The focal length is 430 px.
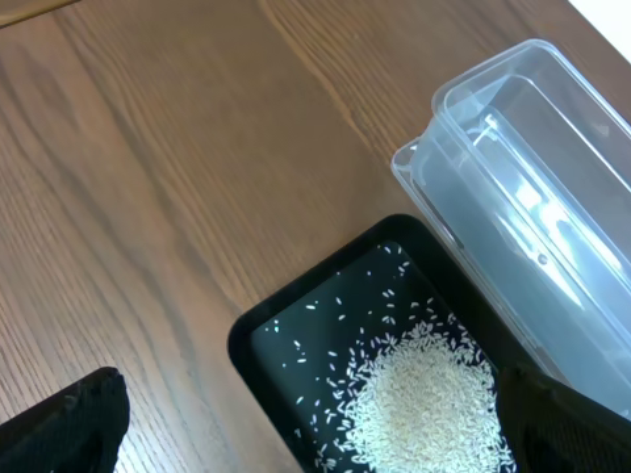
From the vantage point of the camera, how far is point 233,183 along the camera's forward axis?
381 mm

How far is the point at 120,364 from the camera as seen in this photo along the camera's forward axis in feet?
1.046

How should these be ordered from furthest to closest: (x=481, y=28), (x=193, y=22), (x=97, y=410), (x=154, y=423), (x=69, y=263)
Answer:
(x=481, y=28) → (x=193, y=22) → (x=69, y=263) → (x=154, y=423) → (x=97, y=410)

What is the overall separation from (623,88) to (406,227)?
0.333m

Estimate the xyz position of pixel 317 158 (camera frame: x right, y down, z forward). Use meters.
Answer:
(0.002, -0.073, 0.402)

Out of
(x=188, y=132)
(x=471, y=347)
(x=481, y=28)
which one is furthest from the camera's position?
(x=481, y=28)

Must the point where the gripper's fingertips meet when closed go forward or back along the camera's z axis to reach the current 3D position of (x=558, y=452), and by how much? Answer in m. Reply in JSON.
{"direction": "back", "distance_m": 0.025}

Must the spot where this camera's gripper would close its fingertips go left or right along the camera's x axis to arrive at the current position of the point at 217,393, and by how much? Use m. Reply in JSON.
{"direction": "left", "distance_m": 0.072}

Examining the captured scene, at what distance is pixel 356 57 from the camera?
0.449 meters

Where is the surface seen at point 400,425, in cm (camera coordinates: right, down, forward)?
(6.6, 14.7, 33.3)

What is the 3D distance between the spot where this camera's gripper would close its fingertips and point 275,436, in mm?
252

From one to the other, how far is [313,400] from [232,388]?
63 millimetres

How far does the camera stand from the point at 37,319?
0.321 m

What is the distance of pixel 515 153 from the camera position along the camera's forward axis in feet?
1.423

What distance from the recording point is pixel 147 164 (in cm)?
37.5

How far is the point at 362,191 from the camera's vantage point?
0.397 m

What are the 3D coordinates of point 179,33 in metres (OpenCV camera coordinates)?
(-0.138, -0.205, 0.428)

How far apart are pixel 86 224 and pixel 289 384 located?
0.212 m

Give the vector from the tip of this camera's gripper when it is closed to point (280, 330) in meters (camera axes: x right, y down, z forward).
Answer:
(-0.026, 0.042, 0.249)

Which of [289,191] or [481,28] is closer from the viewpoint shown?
[289,191]

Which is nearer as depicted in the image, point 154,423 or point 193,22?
point 154,423

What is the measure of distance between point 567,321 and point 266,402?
235 millimetres

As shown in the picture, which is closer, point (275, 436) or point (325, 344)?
point (275, 436)

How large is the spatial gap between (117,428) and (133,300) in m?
0.263

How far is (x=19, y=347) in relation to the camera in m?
0.313

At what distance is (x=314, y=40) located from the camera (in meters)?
0.449

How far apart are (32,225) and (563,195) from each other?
48.1cm
